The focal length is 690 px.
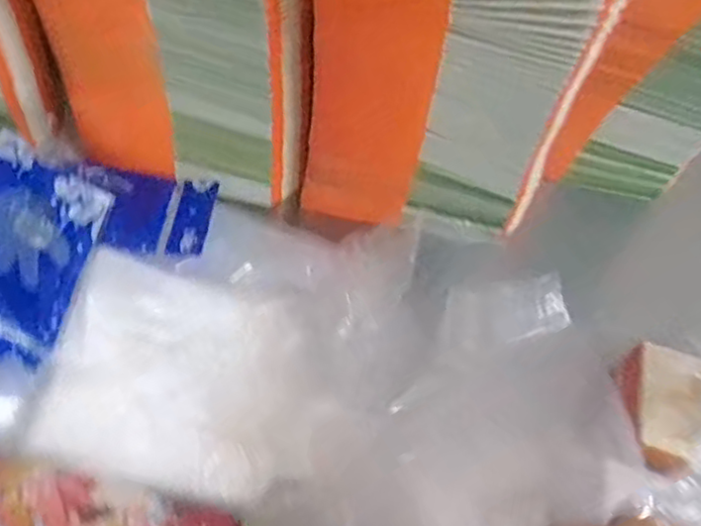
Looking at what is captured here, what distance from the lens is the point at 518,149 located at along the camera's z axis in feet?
2.256

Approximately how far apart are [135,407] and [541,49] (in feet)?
1.464

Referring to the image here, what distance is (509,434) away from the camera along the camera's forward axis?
66.2 cm

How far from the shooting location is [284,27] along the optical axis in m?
0.608

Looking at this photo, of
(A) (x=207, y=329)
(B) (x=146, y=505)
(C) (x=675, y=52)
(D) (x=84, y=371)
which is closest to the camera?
(B) (x=146, y=505)

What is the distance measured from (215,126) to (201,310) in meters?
0.188

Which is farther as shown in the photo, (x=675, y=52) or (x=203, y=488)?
(x=675, y=52)

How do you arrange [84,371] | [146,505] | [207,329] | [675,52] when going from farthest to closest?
[675,52], [207,329], [84,371], [146,505]

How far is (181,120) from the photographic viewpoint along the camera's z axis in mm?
690

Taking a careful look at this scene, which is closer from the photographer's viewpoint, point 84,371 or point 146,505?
point 146,505

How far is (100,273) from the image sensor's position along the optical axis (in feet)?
2.031

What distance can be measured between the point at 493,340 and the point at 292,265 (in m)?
0.204

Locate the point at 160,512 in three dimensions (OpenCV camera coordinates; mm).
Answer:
(-152, 199, 524)

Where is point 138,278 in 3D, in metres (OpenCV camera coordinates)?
(-0.201, 0.016, 0.629)

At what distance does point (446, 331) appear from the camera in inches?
26.22

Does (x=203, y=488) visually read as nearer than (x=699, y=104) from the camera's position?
Yes

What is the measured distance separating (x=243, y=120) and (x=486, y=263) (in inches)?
10.65

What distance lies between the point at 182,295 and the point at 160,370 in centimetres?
8.0

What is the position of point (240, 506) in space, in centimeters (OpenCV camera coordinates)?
(-9.3, 20.3, 55.6)

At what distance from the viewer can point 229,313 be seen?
65.8 centimetres

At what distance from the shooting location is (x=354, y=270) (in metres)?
0.683

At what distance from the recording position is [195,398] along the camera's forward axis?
595mm

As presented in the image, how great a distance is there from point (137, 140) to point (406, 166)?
0.278 metres
